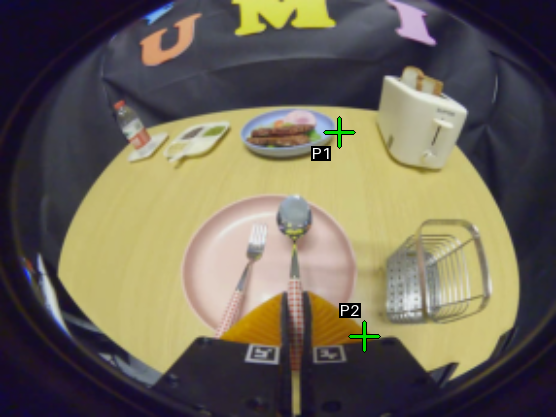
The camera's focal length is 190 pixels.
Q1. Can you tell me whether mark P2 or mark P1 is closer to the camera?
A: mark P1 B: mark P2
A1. B

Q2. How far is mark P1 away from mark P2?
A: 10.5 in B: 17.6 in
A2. B

